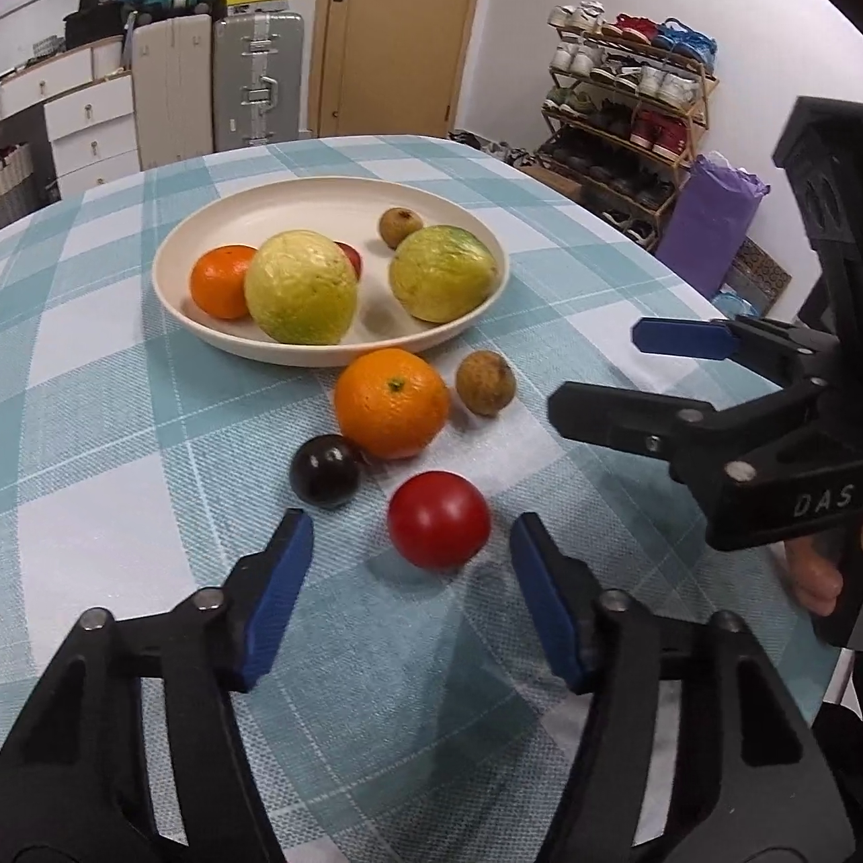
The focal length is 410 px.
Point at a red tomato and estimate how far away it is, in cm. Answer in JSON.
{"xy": [438, 519], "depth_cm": 13.3}
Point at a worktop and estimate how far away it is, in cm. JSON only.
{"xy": [87, 406], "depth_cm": 17.1}
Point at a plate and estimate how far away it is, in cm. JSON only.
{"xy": [316, 198], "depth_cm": 31.3}
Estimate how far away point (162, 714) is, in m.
0.094
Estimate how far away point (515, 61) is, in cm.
213.3
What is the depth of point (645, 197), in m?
1.474
